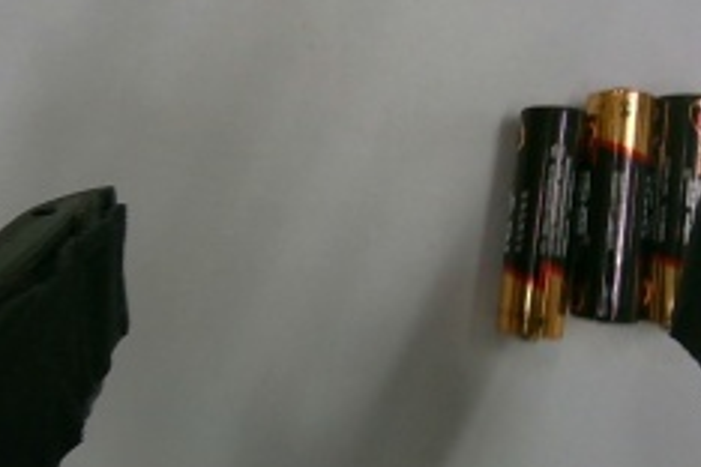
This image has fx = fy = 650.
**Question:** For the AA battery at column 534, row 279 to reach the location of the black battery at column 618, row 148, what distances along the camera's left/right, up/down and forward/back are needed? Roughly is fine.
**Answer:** right by 2 cm, then up by 3 cm, then back by 0 cm

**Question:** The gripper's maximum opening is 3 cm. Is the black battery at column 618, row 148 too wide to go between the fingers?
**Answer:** no

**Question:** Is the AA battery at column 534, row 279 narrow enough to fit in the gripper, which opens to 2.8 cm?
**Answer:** yes

